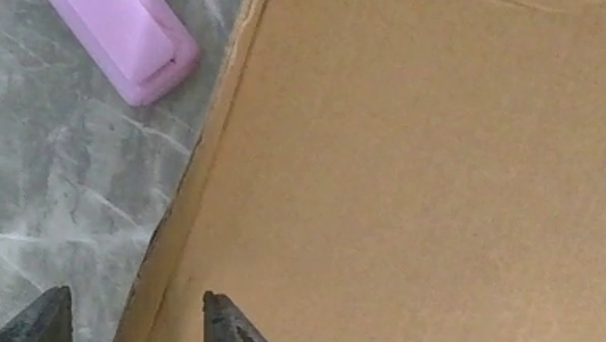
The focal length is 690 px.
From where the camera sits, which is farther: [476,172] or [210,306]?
[476,172]

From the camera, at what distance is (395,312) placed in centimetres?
19.3

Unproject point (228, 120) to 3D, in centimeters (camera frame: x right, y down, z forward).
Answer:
(-2.0, -1.4, 18.6)

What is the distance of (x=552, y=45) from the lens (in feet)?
0.627

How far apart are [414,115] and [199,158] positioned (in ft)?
0.188

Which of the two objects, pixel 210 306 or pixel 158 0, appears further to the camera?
pixel 158 0

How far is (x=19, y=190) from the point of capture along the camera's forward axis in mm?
185

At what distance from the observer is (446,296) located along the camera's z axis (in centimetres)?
19.4

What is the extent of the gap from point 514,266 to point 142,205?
101 millimetres

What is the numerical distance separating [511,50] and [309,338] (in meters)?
0.091

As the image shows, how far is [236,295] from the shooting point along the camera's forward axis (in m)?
0.190

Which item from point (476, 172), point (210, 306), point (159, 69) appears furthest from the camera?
point (476, 172)

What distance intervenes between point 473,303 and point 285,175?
0.061m

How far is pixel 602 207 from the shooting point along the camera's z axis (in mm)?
196

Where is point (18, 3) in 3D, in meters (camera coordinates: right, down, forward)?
(-0.078, -0.046, 0.180)

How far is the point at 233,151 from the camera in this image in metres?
0.186

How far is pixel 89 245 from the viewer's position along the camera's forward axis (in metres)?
0.188

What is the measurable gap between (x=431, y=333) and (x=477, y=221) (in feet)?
0.106

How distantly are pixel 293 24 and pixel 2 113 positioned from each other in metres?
0.083

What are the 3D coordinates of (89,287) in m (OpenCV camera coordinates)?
(-0.061, 0.033, 0.189)

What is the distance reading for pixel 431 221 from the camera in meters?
0.192

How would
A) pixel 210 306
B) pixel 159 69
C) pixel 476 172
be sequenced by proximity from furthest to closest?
pixel 476 172 > pixel 159 69 > pixel 210 306
